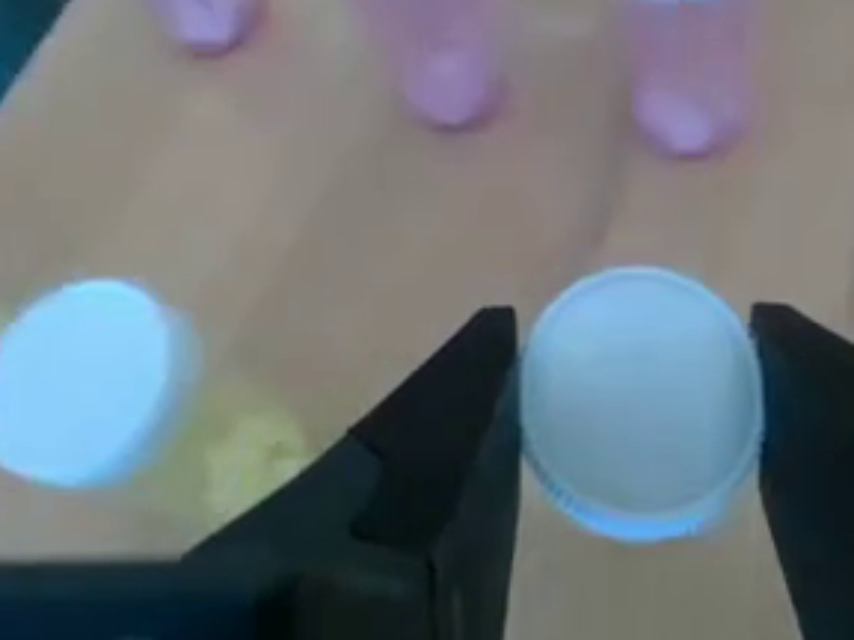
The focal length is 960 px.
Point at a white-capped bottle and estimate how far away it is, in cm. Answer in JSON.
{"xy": [639, 398], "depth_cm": 9.5}
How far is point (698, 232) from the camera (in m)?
0.19
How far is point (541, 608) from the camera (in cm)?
16.2
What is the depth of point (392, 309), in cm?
19.2
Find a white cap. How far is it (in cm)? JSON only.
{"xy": [639, 339], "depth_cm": 9.8}
